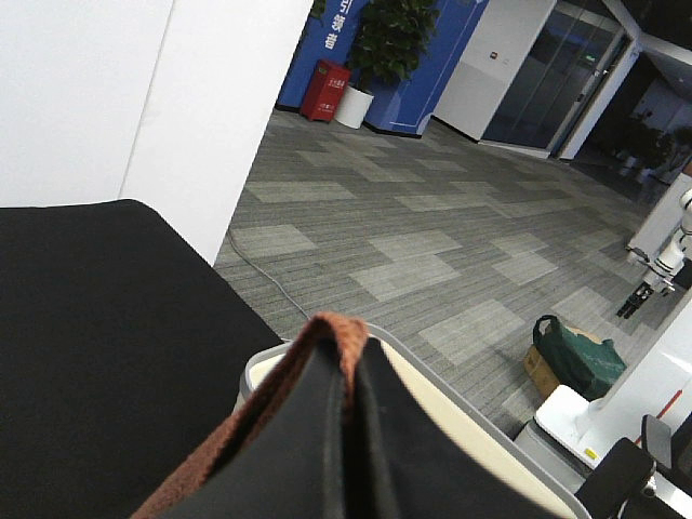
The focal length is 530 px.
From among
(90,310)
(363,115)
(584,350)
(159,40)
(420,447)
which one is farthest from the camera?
(363,115)

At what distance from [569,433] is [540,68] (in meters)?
6.04

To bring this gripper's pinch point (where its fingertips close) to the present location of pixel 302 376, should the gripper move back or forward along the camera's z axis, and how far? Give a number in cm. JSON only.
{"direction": "back", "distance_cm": 2.3}

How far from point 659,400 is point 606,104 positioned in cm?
689.0

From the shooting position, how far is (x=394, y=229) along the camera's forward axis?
3550 millimetres

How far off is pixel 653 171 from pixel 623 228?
164.1 cm

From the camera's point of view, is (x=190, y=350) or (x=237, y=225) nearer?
(x=190, y=350)

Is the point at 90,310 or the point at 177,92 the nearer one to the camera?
the point at 90,310

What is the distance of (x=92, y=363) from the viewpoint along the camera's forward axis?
747mm

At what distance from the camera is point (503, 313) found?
3136 mm

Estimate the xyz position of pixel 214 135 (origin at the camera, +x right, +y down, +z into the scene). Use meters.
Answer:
(-0.318, -0.246, 1.315)

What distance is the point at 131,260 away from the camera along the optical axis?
0.99 m

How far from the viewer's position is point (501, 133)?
7259 mm

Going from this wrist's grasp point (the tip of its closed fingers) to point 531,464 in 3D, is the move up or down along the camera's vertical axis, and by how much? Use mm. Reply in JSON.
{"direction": "down", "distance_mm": 236}

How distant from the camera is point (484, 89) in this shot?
271.77 inches

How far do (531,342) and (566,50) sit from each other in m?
5.39

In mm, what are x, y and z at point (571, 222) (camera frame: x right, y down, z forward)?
(2339, -139, 5520)

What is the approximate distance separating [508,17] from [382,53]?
7.705 feet

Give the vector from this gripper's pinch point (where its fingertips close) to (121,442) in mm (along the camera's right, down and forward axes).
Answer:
(-273, 222, 540)

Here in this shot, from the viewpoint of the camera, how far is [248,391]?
0.54 metres

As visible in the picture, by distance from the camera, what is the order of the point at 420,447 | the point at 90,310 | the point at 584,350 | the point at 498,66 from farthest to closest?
the point at 498,66, the point at 584,350, the point at 90,310, the point at 420,447

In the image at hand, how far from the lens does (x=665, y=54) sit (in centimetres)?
703.3

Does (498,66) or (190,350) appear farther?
(498,66)

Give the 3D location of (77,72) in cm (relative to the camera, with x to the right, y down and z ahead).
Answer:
(-47.1, -28.8, 95.3)

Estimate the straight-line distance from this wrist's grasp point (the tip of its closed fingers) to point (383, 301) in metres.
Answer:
2.59

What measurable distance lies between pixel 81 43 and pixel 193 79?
265 millimetres

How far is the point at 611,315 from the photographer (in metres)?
3.81
